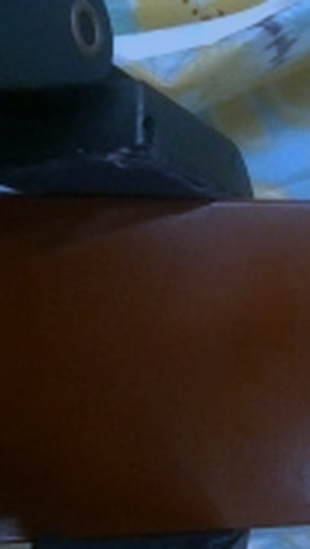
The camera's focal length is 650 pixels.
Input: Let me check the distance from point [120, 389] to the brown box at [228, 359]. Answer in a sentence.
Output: Taking depth into account, point [120, 389] and the brown box at [228, 359] are 0.6 inches apart.
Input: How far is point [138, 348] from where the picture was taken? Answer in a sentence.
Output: The range from the camera to point [138, 348] is 3.6 inches.
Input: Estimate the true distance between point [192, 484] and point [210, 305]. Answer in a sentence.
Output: In the real scene, point [192, 484] and point [210, 305] are separated by 1.0 inches, point to point.
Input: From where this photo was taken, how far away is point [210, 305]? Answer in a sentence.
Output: From the lens, point [210, 305] is about 3.6 inches away.
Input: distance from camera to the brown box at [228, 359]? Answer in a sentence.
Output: The estimated depth of the brown box at [228, 359] from the camera is 3.6 inches.
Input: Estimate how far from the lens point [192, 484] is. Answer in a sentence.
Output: Seen from the camera, point [192, 484] lies at a depth of 3.6 inches.
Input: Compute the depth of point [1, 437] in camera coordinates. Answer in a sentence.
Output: The scene depth at point [1, 437] is 3.5 inches.
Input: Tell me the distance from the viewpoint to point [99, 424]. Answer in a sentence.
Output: The camera's distance to point [99, 424] comes out to 3.6 inches.
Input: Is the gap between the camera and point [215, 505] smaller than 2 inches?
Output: No.
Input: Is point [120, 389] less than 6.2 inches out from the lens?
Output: Yes.
